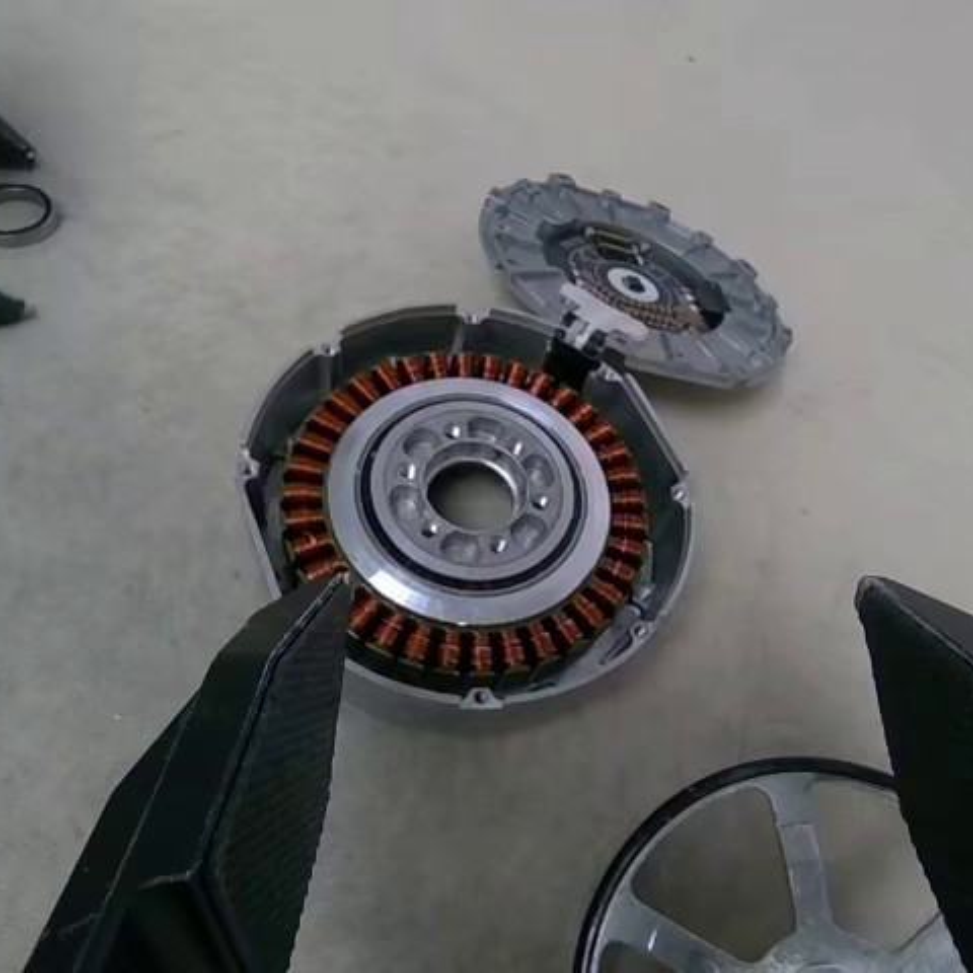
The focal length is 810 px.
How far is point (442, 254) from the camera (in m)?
0.209
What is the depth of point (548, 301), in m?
0.164
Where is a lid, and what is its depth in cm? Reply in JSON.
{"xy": [570, 244], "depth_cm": 19.6}
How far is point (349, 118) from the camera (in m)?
0.235
